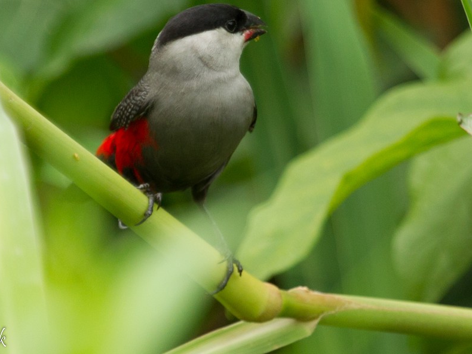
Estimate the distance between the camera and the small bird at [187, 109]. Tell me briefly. I'd say 13.3 inches.
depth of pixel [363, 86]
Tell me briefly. That's 15.8 inches.
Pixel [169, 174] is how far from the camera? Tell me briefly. Roughly 13.6 inches.
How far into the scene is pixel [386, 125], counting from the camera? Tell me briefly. About 13.6 inches from the camera.
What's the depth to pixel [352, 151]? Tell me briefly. It's roughly 13.4 inches from the lens.
